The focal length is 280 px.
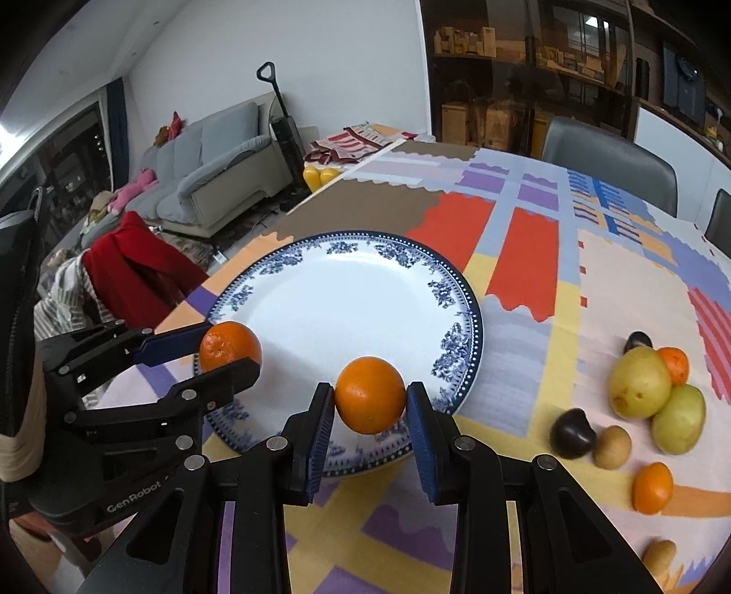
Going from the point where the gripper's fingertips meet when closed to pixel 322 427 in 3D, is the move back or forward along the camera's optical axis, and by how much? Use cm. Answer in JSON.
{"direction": "back", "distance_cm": 4.1}

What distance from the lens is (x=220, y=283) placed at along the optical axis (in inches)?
10.48

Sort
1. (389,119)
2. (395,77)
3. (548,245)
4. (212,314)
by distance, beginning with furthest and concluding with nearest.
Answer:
(389,119) → (395,77) → (548,245) → (212,314)

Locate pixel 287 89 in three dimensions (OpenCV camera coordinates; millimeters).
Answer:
(-560, -1531, 1400)

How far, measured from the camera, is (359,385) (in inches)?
4.42

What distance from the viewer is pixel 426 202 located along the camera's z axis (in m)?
0.325

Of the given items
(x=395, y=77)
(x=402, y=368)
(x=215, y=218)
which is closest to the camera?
(x=402, y=368)

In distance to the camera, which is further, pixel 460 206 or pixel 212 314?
pixel 460 206

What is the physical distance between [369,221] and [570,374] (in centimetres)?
25.2

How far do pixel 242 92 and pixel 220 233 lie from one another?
1187 mm

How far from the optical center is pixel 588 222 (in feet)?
0.905

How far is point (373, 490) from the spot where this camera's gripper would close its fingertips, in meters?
0.061

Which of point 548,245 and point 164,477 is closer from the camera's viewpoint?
point 164,477

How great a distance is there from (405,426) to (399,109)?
164.3cm

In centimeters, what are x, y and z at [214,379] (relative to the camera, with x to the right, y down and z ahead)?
(-7.5, 3.1, 12.0)

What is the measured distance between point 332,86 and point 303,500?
189.6 centimetres

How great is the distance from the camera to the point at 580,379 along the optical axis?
0.505 ft

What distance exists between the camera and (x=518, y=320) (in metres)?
0.195

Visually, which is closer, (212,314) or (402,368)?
(402,368)

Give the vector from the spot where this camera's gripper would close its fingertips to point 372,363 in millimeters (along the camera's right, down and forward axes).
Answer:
(0, -16, -10)

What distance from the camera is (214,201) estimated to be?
4.793ft

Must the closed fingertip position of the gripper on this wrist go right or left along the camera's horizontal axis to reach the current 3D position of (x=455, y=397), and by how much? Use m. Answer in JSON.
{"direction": "right", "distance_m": 0.047}

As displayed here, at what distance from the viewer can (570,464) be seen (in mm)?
120

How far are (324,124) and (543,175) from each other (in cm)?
164.7

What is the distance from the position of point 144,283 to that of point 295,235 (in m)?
0.302

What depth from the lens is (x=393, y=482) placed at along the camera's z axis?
0.446ft

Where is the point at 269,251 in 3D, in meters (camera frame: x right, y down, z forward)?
(-0.100, -0.063, 0.264)
